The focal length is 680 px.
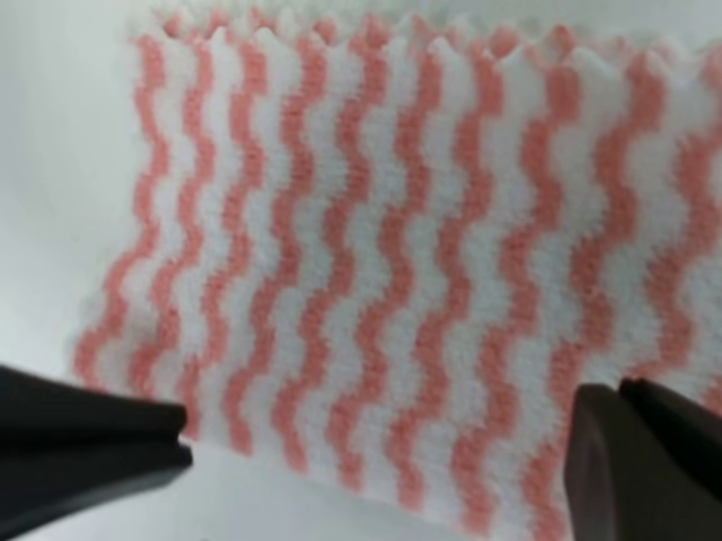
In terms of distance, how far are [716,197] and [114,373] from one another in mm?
148

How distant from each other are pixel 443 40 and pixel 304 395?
0.280 ft

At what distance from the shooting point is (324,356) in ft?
0.520

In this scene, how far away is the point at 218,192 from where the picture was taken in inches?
6.74

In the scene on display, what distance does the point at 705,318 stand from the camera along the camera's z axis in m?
0.129

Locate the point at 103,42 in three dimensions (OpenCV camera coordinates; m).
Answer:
(-0.068, -0.069, 0.193)

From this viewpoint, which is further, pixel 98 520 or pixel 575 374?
pixel 98 520

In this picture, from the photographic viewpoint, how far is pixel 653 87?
0.432 ft

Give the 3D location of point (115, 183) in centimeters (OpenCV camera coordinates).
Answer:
(-6.5, -3.0, 19.2)

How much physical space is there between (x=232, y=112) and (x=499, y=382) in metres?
0.090

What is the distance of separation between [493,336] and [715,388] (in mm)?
42

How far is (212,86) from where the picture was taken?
170 mm

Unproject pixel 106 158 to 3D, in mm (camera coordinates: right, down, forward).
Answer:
(-68, -37, 194)

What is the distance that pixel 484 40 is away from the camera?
0.482 feet

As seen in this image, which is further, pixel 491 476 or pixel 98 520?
pixel 98 520

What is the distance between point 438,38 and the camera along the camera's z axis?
0.491 ft

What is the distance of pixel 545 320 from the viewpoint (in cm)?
14.1

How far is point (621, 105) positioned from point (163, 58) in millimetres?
111

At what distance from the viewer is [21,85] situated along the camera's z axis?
0.207 metres

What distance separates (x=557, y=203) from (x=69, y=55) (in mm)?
145
